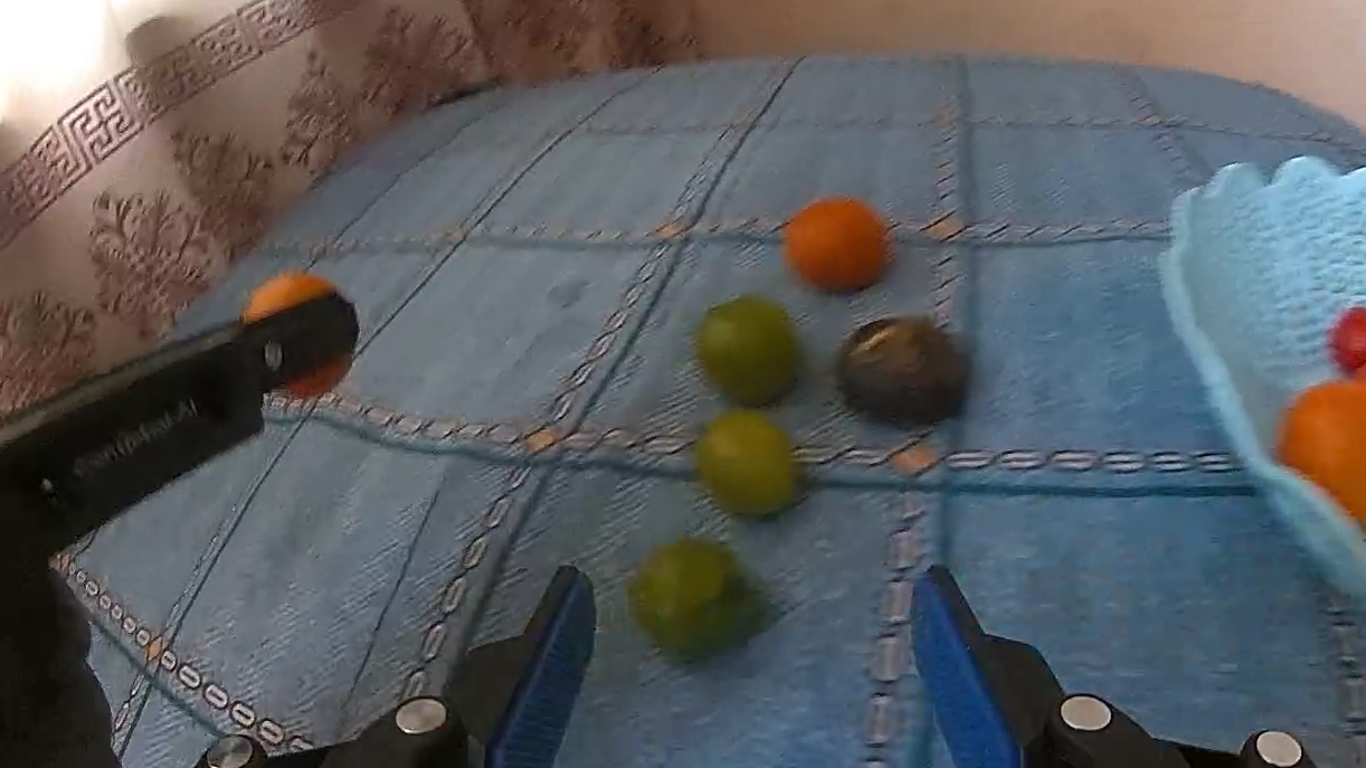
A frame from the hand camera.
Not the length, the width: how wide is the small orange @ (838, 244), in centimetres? 4.0
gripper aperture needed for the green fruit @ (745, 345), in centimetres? 3.2
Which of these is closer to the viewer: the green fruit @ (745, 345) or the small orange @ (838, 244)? green fruit
